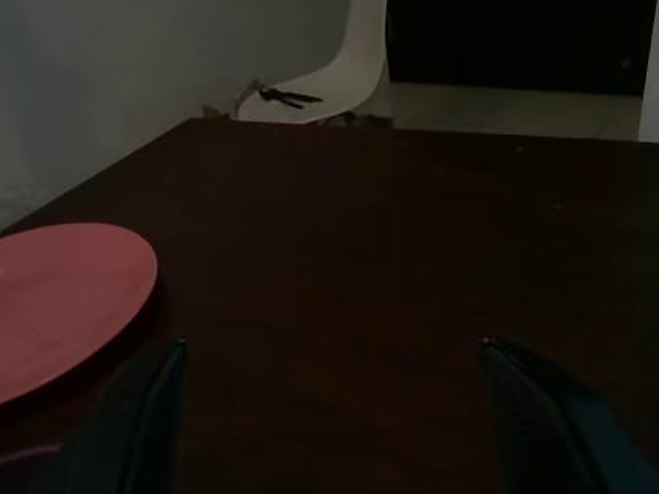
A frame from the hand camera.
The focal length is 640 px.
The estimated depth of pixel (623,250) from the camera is 37.0 centimeters.
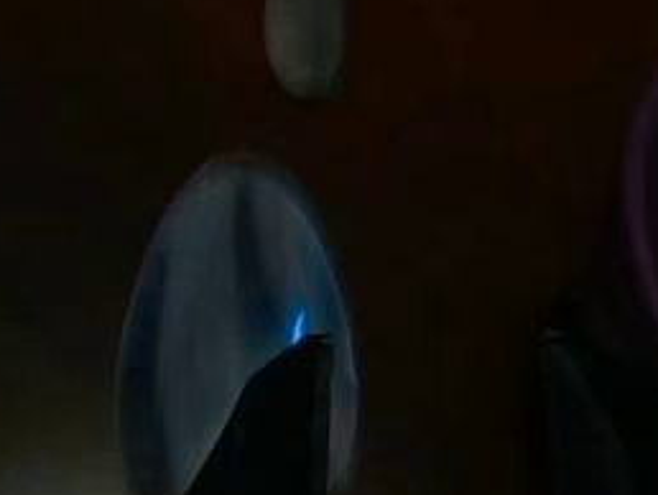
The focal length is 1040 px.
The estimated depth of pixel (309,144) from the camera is 22.4 centimeters.
